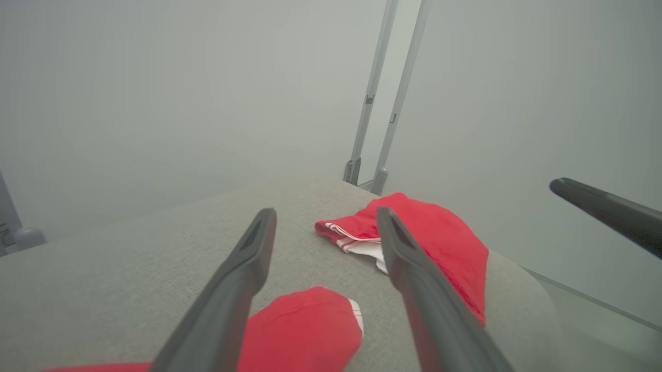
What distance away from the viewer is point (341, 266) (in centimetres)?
29.1

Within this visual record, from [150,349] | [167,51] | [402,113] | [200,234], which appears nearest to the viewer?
[150,349]

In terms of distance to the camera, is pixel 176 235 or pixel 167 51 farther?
pixel 167 51

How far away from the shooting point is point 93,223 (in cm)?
50.4

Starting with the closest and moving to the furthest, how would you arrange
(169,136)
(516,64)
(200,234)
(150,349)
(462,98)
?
(150,349)
(200,234)
(169,136)
(516,64)
(462,98)

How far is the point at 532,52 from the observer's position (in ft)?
2.170

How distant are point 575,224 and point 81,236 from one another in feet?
3.590

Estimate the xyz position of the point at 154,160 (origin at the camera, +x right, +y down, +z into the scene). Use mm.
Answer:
(-382, -83, 545)

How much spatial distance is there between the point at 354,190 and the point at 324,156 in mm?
479

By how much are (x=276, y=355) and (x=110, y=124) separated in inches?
20.69

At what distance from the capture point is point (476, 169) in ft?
2.731

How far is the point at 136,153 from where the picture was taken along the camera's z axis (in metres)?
0.513

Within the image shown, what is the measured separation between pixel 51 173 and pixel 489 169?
1078mm

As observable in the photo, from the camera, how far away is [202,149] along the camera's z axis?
61.0 centimetres

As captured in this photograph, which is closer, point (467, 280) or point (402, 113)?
point (467, 280)

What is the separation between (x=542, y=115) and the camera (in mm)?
693

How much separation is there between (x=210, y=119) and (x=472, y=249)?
594 millimetres

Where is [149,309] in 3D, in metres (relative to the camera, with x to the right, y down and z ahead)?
(-0.146, 0.090, 0.200)

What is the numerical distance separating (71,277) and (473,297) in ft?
1.240

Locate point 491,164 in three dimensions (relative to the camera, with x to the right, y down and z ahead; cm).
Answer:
(51.4, -11.2, 80.4)

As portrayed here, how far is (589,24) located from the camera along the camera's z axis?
22.81 inches

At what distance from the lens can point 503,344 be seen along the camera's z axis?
24.6 centimetres

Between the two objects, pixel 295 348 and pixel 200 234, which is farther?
pixel 200 234
